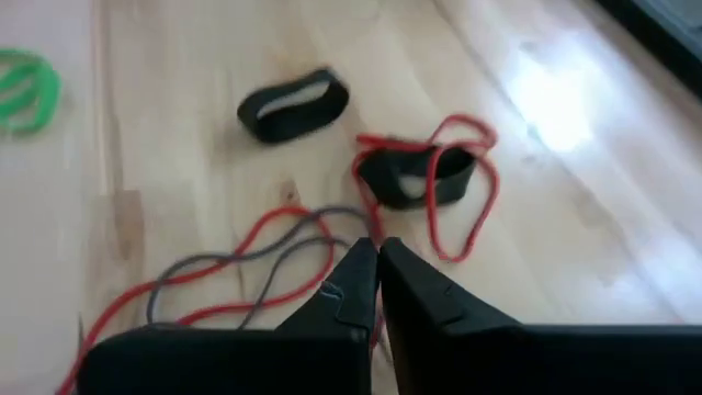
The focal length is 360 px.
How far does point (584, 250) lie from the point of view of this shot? Roughly 0.165 m.
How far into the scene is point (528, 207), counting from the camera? About 0.173 m from the camera.
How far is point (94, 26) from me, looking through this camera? Its depth is about 0.198 m.
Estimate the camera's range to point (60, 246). Its depth is about 0.136 m.
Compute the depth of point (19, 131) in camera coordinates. I'd estimate 0.158 m.
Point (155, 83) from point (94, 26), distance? Looks like 0.059 m.
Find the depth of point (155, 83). Approximately 0.183 m.
